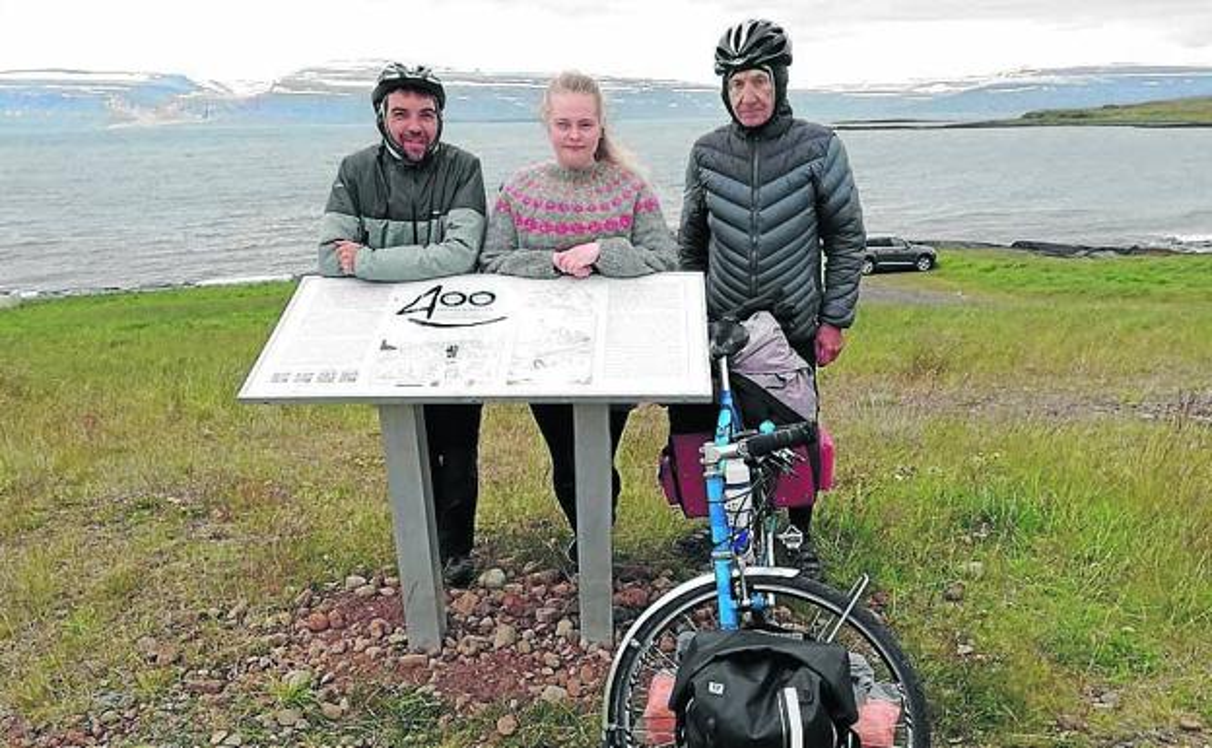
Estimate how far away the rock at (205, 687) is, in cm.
444.9
